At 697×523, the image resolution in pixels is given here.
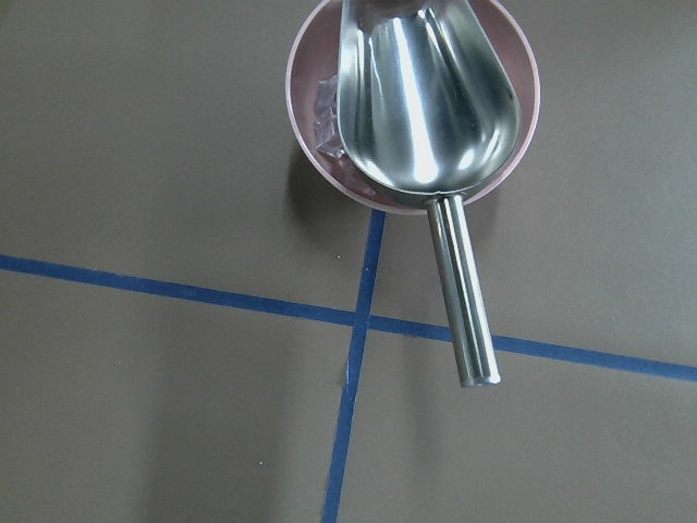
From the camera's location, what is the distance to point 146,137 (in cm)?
36.0

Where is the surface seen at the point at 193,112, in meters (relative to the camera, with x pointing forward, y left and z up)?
(0.362, 0.113, 0.106)

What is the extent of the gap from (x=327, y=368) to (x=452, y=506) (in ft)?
0.407

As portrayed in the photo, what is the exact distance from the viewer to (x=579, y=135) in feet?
1.209

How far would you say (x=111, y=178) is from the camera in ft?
1.167

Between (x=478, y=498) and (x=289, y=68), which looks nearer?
(x=289, y=68)

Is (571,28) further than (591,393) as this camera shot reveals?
Yes

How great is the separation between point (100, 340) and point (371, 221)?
204mm

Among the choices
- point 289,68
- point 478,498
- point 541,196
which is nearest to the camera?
point 289,68

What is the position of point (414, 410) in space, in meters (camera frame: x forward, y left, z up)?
(0.344, -0.044, -0.103)

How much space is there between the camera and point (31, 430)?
33.6 centimetres

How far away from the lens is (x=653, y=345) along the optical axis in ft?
1.160

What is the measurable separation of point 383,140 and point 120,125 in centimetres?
20.2

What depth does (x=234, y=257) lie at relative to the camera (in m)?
0.352

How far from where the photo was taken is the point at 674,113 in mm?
372

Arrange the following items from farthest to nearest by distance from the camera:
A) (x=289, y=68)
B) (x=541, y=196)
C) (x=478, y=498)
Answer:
(x=541, y=196), (x=478, y=498), (x=289, y=68)

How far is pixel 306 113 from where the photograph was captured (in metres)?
0.318

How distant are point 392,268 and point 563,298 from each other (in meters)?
0.122

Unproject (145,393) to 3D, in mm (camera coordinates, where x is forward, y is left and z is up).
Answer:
(341, 138, -91)

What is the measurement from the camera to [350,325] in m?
0.350

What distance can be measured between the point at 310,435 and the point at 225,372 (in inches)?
2.83

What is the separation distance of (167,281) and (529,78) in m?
0.269

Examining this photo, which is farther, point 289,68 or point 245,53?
point 245,53
